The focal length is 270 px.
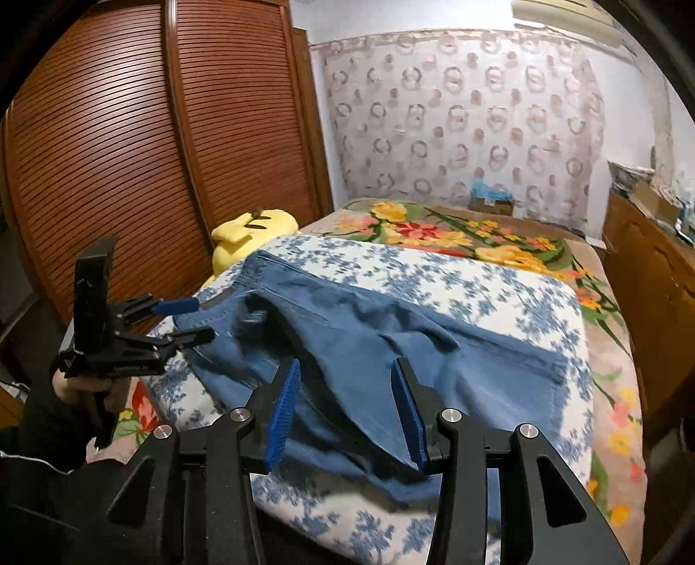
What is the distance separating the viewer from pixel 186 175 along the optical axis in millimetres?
828

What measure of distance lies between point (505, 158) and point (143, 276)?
89.18 inches

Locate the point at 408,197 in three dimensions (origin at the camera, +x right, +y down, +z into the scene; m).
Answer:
(0.542, -0.842, 2.136)

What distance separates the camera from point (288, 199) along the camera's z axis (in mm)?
1295

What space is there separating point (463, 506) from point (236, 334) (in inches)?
12.85

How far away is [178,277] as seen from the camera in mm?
910

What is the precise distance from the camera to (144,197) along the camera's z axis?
0.71 meters

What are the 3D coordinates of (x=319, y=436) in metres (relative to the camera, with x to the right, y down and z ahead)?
(-0.021, 0.116, 0.205)

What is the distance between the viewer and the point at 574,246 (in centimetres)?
96.1

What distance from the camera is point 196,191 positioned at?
2.803ft

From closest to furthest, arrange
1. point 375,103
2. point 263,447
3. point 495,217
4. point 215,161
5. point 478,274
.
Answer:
point 263,447 → point 478,274 → point 215,161 → point 495,217 → point 375,103

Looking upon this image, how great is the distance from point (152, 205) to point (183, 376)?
765 mm

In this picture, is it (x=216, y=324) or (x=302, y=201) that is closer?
(x=216, y=324)

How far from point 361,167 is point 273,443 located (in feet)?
7.98

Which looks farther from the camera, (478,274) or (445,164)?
(445,164)

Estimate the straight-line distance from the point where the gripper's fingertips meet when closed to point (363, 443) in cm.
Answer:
10.6

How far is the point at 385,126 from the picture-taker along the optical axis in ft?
6.08

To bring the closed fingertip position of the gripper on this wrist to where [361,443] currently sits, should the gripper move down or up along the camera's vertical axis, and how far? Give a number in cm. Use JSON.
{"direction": "down", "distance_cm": 8.2}

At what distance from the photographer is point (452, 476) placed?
53mm

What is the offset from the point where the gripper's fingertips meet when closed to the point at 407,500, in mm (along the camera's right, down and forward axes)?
(51, 130, 43)

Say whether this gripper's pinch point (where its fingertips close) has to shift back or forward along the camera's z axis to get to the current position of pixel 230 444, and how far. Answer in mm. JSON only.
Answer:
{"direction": "back", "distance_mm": 67}

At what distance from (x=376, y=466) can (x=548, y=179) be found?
215.4cm

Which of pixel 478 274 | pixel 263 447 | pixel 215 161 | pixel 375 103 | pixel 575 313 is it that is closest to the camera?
pixel 263 447

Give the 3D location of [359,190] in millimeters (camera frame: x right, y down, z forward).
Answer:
(139, -974, 2340)

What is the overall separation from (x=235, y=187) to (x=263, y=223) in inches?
9.73

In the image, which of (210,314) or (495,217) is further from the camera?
(495,217)

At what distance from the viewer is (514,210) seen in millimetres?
1716
